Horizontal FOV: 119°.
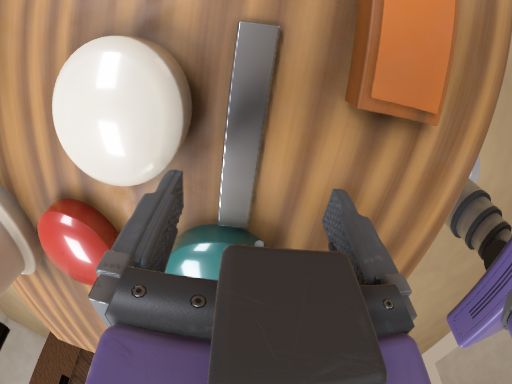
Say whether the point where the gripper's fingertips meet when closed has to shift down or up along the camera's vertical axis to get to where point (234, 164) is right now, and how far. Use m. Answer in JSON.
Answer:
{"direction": "up", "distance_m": 0.026}

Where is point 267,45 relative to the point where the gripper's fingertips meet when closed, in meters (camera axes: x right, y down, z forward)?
(0.007, -0.106, -0.006)

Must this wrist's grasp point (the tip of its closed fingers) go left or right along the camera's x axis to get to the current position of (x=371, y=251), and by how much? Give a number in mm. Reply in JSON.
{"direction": "right", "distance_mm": 53}

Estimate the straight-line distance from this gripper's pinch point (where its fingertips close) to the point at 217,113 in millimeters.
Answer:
77

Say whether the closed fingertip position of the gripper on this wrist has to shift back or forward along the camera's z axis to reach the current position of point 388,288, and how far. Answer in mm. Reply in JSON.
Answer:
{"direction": "back", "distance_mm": 84}

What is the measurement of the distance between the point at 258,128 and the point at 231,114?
23 mm

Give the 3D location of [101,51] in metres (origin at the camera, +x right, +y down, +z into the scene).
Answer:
(-0.101, -0.092, 0.121)

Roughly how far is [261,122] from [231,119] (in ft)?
0.075

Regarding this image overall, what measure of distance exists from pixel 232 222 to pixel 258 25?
171 mm

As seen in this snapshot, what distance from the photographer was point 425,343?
2.574 m

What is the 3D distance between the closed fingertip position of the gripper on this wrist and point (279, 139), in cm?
6.4

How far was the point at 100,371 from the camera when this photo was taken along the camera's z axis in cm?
3.9

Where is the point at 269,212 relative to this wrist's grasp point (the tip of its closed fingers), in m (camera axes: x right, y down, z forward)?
(0.012, 0.016, 0.078)

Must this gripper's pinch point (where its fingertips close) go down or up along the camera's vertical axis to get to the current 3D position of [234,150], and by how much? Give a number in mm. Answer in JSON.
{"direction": "up", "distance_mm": 37}

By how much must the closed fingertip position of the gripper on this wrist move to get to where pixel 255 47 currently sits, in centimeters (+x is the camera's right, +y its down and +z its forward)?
(-0.1, -10.5, -0.5)

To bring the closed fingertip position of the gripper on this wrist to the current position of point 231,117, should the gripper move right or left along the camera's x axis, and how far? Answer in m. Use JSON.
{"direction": "left", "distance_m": 0.019}

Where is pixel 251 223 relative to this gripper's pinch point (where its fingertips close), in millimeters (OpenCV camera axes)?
(-5, 27, 84)

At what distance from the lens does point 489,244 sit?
399mm

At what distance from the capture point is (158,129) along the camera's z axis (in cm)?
15.2

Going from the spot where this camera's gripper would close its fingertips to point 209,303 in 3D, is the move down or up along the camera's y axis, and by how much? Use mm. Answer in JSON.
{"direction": "down", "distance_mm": 27}
